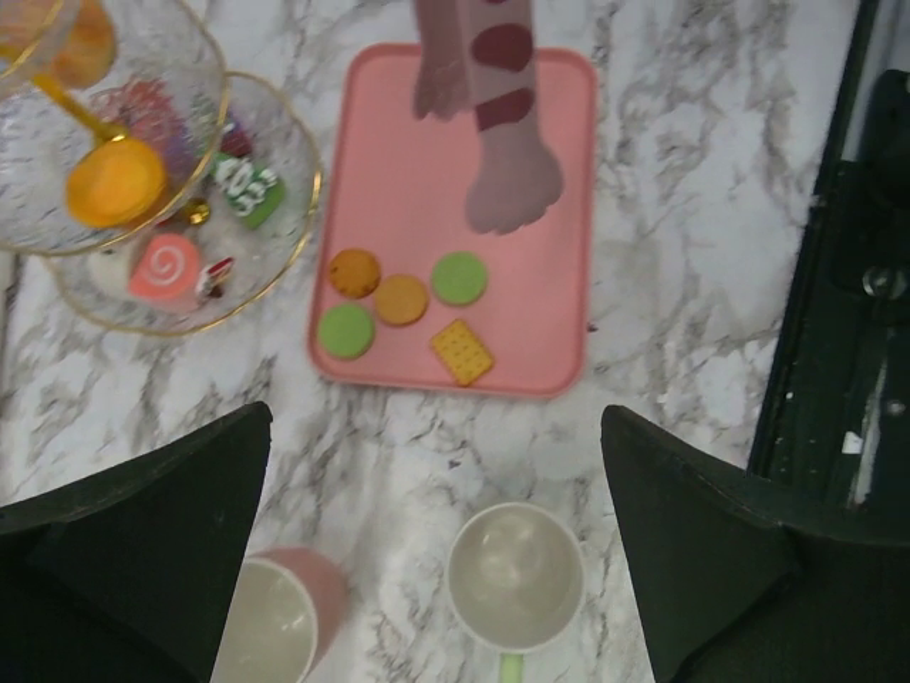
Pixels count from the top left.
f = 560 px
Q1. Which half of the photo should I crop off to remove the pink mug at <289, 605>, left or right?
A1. left

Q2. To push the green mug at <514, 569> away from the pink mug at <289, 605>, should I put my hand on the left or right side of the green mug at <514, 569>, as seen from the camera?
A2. left

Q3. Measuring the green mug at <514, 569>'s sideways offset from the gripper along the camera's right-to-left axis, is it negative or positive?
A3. negative

